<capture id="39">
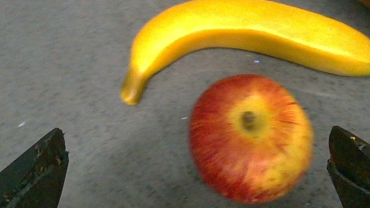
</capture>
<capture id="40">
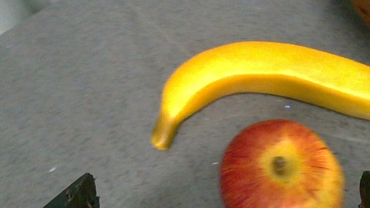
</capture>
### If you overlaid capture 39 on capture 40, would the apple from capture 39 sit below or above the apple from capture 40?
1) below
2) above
2

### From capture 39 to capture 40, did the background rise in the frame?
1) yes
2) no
2

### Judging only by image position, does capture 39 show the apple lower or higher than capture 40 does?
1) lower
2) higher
2

